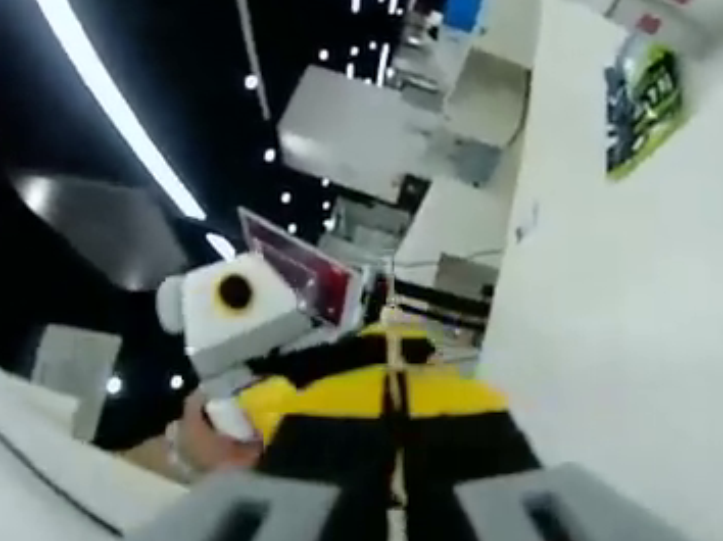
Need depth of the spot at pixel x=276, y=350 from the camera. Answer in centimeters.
Its depth is about 26.1 cm.

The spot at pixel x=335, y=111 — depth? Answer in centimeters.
About 471.6 cm from the camera.

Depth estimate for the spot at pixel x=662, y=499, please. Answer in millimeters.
I'd estimate 158 mm.

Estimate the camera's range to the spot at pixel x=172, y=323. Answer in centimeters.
Somewhere near 26.4 cm.

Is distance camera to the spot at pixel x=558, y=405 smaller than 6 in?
No.

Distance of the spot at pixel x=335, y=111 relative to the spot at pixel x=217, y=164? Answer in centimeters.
Best guess: 155.4 cm.

